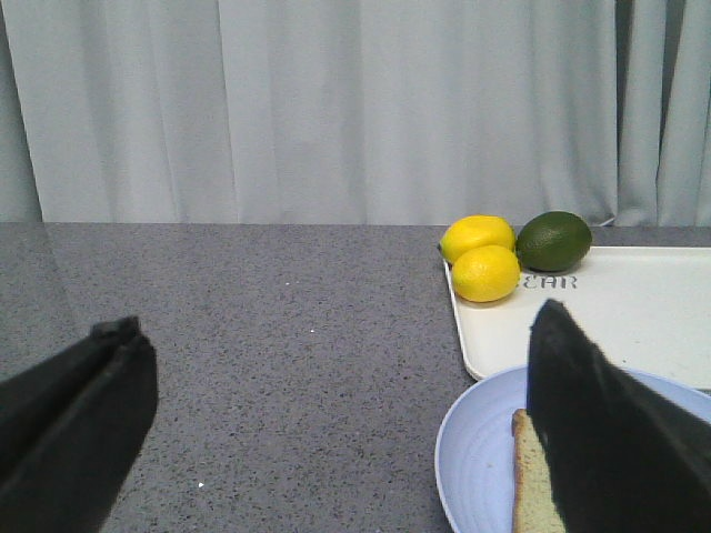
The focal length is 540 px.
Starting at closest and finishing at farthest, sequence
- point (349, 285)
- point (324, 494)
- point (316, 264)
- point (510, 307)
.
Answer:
1. point (324, 494)
2. point (510, 307)
3. point (349, 285)
4. point (316, 264)

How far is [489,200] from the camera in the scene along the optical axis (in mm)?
759

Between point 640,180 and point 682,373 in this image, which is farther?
point 640,180

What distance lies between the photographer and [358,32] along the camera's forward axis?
2.219 feet

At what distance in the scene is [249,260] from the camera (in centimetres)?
67.9

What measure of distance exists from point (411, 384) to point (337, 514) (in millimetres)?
136

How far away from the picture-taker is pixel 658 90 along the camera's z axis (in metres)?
0.675

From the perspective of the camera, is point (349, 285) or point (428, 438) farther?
point (349, 285)

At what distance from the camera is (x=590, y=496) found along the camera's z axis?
0.084 m

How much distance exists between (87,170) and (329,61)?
0.373 metres

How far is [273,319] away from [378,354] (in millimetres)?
121

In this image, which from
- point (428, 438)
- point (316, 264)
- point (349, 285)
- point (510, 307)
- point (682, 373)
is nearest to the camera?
point (428, 438)

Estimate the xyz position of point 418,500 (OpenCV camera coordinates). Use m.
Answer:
(0.039, 0.164, 0.348)

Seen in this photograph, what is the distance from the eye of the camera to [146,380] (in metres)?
0.093

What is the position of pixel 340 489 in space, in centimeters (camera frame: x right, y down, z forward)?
(-1.0, 16.0, 35.5)

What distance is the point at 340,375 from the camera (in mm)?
463

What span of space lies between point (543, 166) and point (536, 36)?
6.55 inches

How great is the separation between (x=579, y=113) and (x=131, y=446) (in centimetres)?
72.0

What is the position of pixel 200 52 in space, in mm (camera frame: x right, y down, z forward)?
(-197, -239, 691)

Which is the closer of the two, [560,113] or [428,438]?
[428,438]

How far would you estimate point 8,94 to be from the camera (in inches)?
28.79

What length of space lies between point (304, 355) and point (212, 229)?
1.135 ft

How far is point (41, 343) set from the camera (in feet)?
1.695
